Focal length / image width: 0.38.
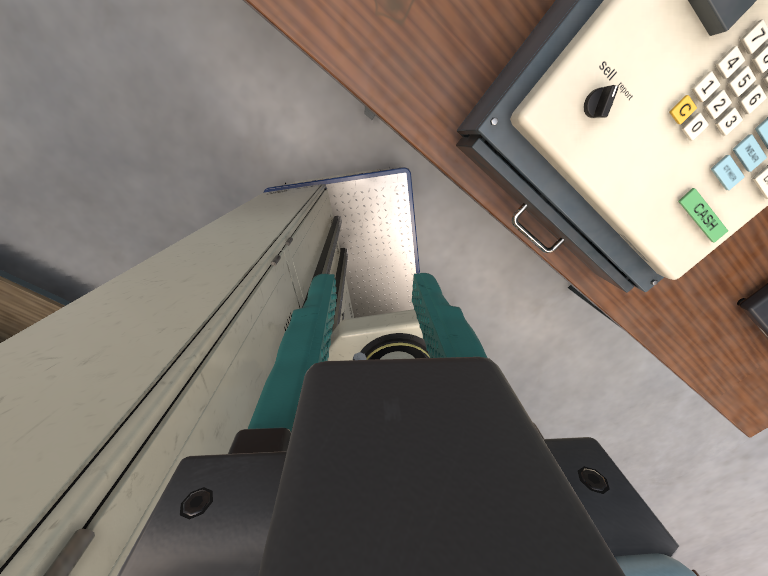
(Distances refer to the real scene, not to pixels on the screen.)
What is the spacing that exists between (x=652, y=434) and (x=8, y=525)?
3181 mm

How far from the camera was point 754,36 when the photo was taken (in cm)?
35.0

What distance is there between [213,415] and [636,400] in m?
2.71

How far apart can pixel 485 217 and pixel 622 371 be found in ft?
4.73

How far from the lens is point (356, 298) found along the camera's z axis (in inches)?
58.04

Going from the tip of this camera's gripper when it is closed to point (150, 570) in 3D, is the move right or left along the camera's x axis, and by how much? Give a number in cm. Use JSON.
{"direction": "left", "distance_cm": 2.7}

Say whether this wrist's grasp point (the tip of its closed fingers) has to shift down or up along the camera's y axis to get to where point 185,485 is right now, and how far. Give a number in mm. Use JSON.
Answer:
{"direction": "down", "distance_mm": 34}

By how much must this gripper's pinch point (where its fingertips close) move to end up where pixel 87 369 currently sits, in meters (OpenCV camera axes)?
(-0.243, 0.069, 0.094)

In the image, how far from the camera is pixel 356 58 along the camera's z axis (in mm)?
466

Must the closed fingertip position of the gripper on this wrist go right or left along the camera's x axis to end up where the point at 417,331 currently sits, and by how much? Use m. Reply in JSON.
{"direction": "right", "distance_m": 0.059}

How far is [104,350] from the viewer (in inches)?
11.30

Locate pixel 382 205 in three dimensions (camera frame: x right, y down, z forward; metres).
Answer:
(-0.006, -0.341, 1.293)

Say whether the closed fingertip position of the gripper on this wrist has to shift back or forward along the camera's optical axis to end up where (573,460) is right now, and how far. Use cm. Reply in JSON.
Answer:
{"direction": "back", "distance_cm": 11.0}

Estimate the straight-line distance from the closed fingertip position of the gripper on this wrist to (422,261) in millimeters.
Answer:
1437

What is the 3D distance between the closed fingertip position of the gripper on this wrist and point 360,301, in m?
1.32

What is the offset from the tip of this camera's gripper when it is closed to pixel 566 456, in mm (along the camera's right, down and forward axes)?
(40, 32, -109)

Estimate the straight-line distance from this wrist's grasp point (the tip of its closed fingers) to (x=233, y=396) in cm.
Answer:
22.8

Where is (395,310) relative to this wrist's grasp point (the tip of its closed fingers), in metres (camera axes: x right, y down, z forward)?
(0.061, 0.109, 1.347)

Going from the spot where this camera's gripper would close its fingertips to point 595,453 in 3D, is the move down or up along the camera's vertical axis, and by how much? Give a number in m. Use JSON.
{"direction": "down", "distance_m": 0.032}

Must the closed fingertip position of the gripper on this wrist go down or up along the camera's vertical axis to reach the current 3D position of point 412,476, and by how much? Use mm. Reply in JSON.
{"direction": "down", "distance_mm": 20}
